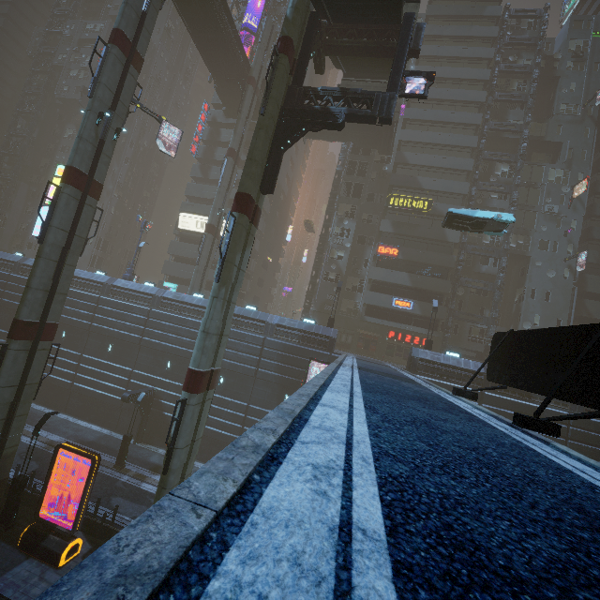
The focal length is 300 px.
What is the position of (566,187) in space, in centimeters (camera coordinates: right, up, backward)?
(3198, 1343, -3597)

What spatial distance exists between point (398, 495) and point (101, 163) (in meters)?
23.3

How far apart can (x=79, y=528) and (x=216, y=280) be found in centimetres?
1360

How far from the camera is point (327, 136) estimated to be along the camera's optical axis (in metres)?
38.5

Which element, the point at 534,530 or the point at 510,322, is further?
the point at 510,322

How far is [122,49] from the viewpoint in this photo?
60.2 feet

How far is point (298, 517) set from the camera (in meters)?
1.59

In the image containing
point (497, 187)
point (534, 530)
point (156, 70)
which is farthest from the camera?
point (156, 70)

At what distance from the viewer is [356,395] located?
6000 mm

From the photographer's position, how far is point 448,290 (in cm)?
3381

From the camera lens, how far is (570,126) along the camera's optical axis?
3700 cm

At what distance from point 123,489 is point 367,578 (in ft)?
83.5

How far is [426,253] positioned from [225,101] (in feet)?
110

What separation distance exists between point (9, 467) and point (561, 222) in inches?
2142

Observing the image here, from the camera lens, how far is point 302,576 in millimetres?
1210

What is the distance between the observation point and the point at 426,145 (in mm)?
37094

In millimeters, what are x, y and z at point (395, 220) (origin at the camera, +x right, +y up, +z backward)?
(11548, 9614, -36406)

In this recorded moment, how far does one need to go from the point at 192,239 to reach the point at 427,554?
4691cm

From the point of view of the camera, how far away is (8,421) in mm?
16641

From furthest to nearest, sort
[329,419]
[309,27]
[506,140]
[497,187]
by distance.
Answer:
1. [506,140]
2. [497,187]
3. [309,27]
4. [329,419]

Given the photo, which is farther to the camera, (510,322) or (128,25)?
(510,322)

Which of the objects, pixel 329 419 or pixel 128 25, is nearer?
pixel 329 419

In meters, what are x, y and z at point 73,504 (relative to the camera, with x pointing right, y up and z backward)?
(-13.49, -12.21, -17.88)
